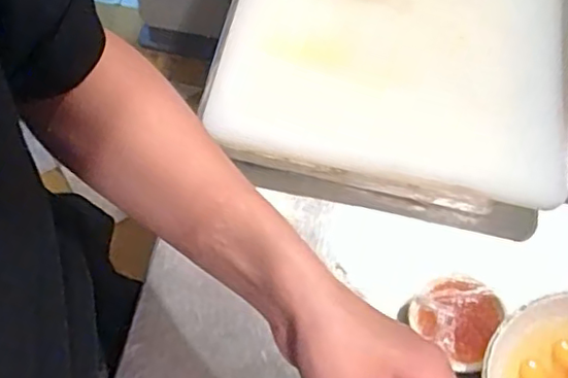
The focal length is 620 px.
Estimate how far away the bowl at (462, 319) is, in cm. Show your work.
Edge pixels: (410, 300), (480, 370)
Real size ≈ 7.4 cm
Size in the image = sqrt((480 - 410)^2 + (370 - 300)^2) = 99 px
Distance from the camera = focal length * real size / size in the image = 620 * 7.4 / 99 = 46.3 cm
